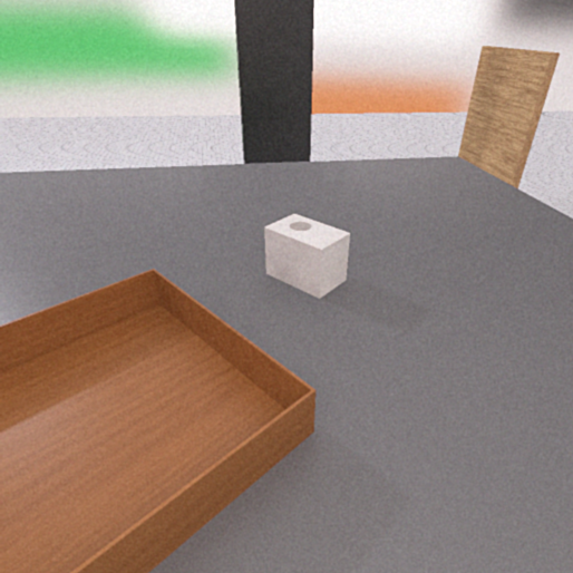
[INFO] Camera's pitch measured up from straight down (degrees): 57
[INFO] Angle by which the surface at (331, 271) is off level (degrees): 90
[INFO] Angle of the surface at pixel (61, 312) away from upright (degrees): 0
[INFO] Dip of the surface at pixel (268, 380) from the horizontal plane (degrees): 90
